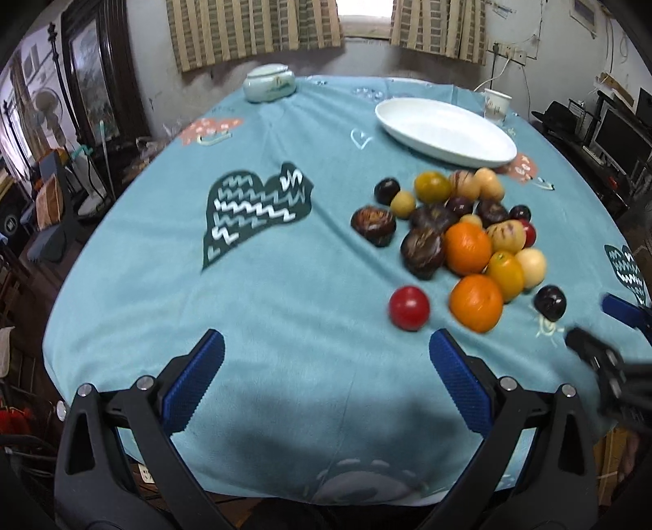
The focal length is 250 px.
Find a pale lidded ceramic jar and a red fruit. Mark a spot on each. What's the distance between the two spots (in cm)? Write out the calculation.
Pale lidded ceramic jar: at (268, 84), depth ~ 48.3 cm
Red fruit: at (408, 308), depth ~ 16.0 cm
Offset across the image ~ 48.9 cm
Depth offset = 48.3 - 16.0 = 32.3 cm
Total distance = sqrt(offset across the image**2 + depth offset**2) = sqrt(48.9**2 + 32.3**2) = 58.6 cm
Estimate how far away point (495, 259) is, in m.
0.168
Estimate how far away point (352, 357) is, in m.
0.159
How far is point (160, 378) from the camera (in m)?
0.065
